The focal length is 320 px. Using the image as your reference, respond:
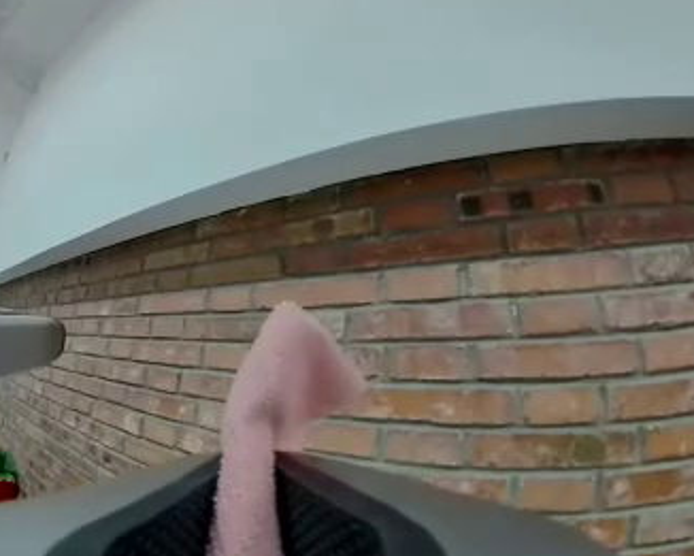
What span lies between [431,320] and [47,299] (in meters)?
1.318

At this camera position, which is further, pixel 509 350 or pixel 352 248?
pixel 352 248

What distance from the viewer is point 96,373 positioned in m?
0.676

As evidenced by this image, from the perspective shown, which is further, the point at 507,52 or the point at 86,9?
the point at 86,9

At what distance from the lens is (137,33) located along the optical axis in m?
0.899

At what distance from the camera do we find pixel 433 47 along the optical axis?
433mm

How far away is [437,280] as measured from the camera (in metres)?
0.492

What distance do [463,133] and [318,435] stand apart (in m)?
0.479

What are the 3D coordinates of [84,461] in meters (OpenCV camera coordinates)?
(-0.692, 0.520, 0.610)

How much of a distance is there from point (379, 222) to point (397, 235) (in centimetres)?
3.7

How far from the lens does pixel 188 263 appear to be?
664 millimetres

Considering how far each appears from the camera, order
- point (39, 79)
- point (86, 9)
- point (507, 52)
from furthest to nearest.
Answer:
point (39, 79) > point (86, 9) > point (507, 52)

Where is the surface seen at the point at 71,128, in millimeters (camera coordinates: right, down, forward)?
(-1023, -614, 886)

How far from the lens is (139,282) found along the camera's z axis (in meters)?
0.706

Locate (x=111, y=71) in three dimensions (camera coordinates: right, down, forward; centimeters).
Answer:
(-82.6, -81.2, 87.9)

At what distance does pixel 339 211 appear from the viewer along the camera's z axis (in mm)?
573

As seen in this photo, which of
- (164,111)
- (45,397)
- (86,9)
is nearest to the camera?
(164,111)

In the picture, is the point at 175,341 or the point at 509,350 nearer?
the point at 509,350

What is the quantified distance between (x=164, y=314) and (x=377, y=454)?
534mm

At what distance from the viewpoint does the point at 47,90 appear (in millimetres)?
1331

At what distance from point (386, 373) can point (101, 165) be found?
0.877 meters

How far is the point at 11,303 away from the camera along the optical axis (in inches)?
41.14

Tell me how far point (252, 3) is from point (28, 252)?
1079 millimetres
